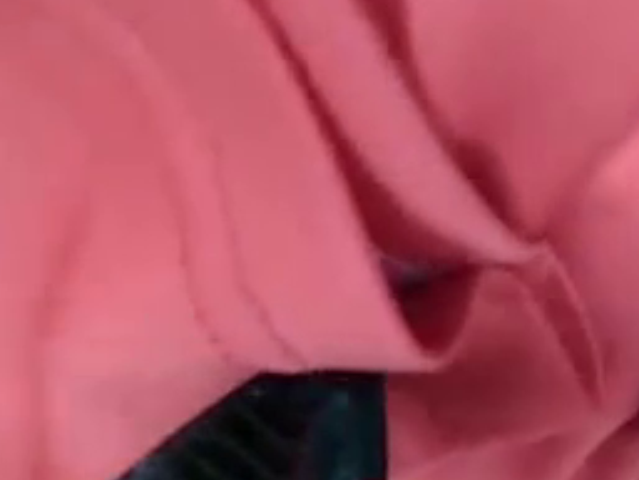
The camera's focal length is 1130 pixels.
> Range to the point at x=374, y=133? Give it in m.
0.125
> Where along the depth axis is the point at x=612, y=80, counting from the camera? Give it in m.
0.119
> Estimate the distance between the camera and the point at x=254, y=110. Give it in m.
0.126
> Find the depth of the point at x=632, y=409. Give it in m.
0.137
